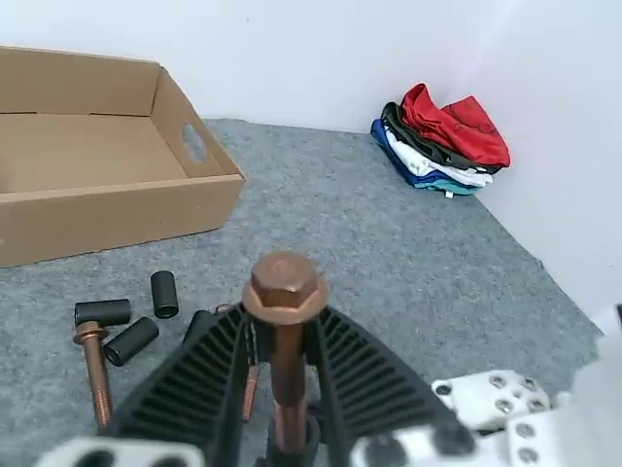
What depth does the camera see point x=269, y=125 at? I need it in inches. 25 inches
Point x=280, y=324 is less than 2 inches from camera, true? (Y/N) N
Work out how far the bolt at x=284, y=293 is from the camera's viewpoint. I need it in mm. 114 millimeters
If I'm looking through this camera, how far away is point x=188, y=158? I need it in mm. 466 millimeters
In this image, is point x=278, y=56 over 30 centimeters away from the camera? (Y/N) Y
